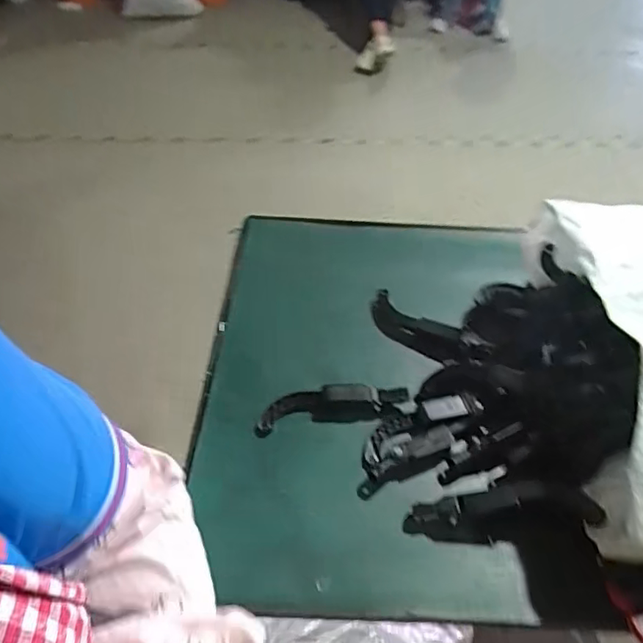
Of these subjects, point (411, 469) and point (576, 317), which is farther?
point (576, 317)

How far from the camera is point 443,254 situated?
2.858 feet

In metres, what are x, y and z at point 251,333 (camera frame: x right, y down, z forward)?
(-0.095, 0.016, 0.727)

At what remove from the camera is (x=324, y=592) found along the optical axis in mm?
525

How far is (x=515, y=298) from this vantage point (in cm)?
75.3

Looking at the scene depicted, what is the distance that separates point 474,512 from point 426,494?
0.056 meters

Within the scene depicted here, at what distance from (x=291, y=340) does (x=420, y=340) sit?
17.5 centimetres

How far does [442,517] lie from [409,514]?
0.037 m

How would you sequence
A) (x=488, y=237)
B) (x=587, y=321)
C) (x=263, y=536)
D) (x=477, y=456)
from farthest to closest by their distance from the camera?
1. (x=488, y=237)
2. (x=587, y=321)
3. (x=477, y=456)
4. (x=263, y=536)

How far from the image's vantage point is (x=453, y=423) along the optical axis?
636 mm

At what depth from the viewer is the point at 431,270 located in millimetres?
868

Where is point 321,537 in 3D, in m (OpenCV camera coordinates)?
(0.000, 0.227, 0.565)

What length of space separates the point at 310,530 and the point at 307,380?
0.617ft

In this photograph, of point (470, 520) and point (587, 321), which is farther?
point (587, 321)

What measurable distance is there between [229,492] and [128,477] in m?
0.284

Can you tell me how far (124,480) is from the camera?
1.038ft

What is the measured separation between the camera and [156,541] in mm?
311

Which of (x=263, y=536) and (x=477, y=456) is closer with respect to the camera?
(x=263, y=536)

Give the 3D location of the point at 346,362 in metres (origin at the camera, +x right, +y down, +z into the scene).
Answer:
(0.033, 0.053, 0.702)

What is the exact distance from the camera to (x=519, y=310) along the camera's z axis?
2.433 ft

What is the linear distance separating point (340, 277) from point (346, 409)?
21.5cm

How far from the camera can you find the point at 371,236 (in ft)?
2.903

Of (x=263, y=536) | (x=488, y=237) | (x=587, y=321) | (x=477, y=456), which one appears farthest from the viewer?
(x=488, y=237)
